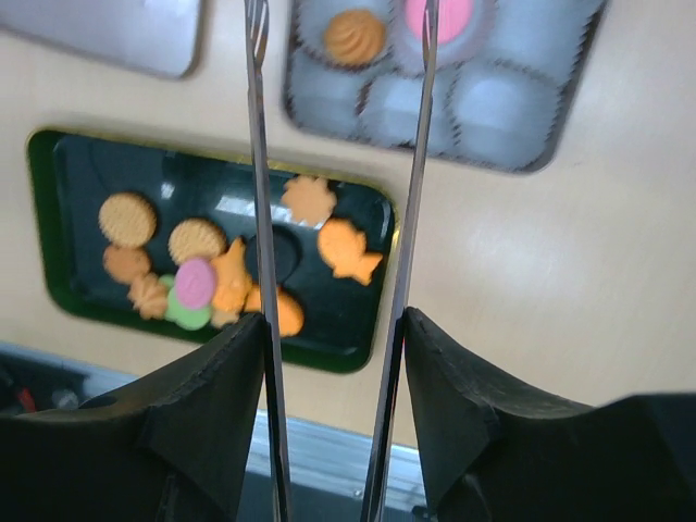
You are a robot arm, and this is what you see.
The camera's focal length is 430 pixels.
[INFO] L/R of the dark tray near x=76, y=169 w.r.t. gripper: Left.
[INFO] viewer distance to the dark tray near x=76, y=169: 37.2 cm.
